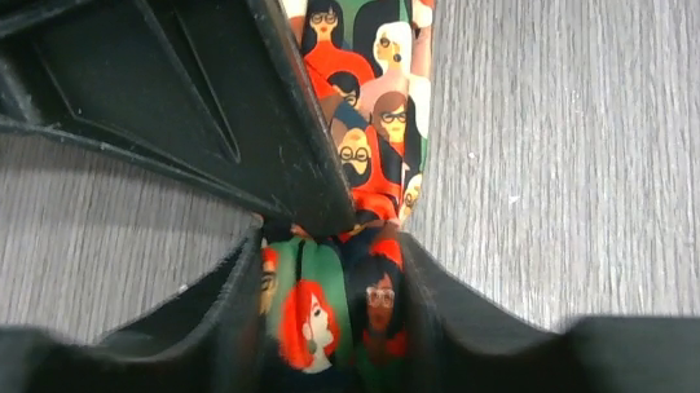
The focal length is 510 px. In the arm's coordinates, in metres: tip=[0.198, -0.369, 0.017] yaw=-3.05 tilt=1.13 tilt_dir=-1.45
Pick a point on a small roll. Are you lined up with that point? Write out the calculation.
Small roll: at (331, 321)
Going straight down, the gripper lands at: (332, 243)
Error right in the picture ≈ 0.002 m
Error up in the picture ≈ -0.022 m
Picture right, in the arm's axes = (cos(yaw), sin(yaw)) = (cos(-3.05), sin(-3.05)) = (-0.996, -0.091)
Picture up, in the arm's axes = (-sin(yaw), cos(yaw)) = (0.091, -0.996)
Move = error right * picture right + error up * picture up = 0.002 * (-0.996, -0.091) + (-0.022) * (0.091, -0.996) = (-0.004, 0.022) m
New position = tip + move = (0.198, -0.369) + (-0.004, 0.022) = (0.194, -0.347) m
Length of the move = sqrt((-0.004)^2 + 0.022^2) = 0.022 m
Lined up (within 0.02 m)? 0.022 >= 0.02, so no
